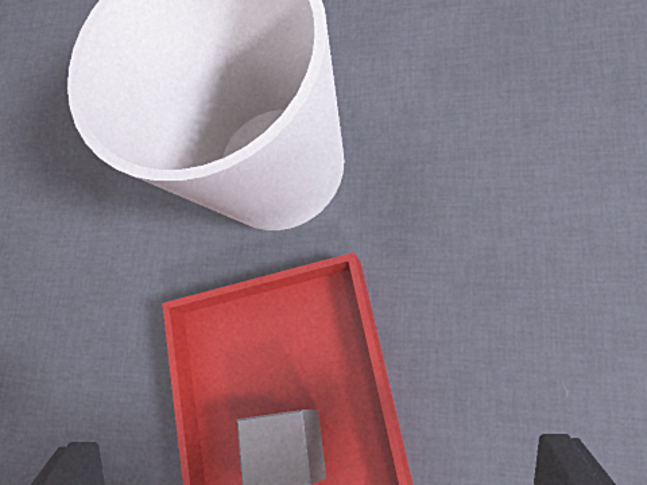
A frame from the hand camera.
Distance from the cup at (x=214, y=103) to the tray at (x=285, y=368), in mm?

Approximately 101 mm.

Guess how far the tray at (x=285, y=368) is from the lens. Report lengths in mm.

It's about 203 mm away.

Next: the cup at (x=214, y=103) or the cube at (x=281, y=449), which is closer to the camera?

Should be the cube.

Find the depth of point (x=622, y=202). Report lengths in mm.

Its depth is about 195 mm.

